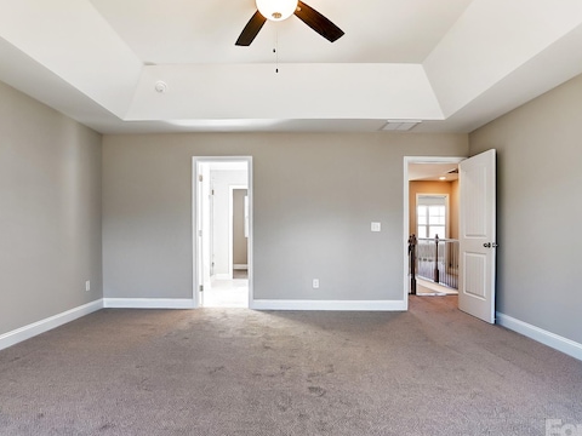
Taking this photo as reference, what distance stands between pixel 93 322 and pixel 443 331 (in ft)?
13.2

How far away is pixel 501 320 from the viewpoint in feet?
12.5

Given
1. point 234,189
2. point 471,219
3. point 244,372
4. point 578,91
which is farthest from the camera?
point 234,189

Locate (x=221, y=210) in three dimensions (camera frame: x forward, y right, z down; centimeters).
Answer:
(748, -163, -16)

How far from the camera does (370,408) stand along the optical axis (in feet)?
6.44

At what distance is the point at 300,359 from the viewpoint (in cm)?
273

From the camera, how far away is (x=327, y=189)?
4574 mm

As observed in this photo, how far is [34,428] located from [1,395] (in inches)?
24.2

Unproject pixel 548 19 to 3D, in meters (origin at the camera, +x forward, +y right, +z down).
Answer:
(2.39, 1.81, -1.39)

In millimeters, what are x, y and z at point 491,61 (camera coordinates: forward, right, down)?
(2980, 1776, -1384)

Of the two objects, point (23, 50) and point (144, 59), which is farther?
point (144, 59)

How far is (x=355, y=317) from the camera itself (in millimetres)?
4083

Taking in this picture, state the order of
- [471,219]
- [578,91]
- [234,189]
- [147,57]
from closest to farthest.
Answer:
[578,91] → [147,57] → [471,219] → [234,189]

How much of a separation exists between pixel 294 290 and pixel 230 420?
2.73 meters

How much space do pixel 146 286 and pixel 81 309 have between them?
0.81 m

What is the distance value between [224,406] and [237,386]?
0.84ft

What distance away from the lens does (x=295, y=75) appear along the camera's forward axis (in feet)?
12.2

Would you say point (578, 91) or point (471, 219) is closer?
point (578, 91)

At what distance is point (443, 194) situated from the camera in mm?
9287

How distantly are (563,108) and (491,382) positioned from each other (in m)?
2.56

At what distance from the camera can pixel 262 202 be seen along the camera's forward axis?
4.53 meters

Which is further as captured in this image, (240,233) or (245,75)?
(240,233)

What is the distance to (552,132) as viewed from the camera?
10.6 feet
